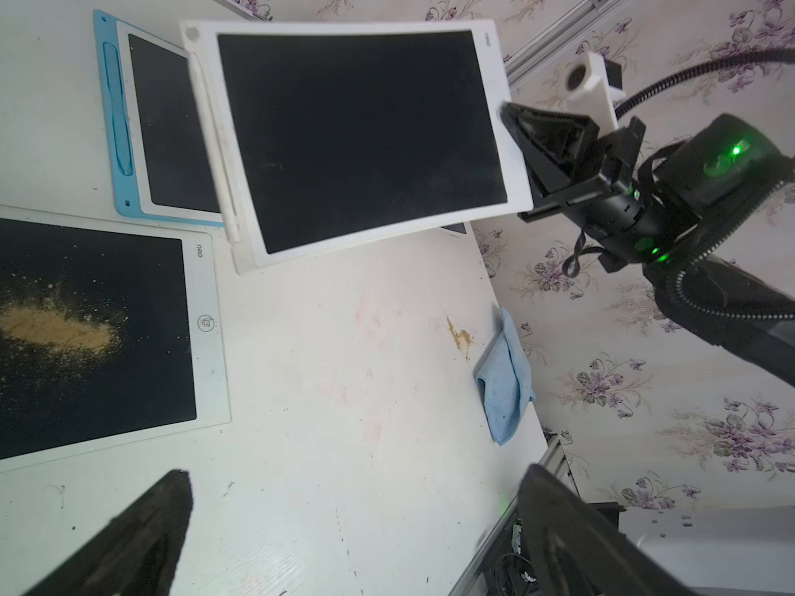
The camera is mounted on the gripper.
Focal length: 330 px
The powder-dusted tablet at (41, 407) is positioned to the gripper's left.
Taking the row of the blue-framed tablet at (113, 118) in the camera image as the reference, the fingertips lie below it.
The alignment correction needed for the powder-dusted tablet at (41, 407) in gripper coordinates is 187 millimeters to the left and 57 millimeters down.
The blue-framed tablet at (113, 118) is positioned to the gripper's left.
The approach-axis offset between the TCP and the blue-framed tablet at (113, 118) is 246 millimeters.
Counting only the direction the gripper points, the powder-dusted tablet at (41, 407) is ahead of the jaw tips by 85 millimeters.
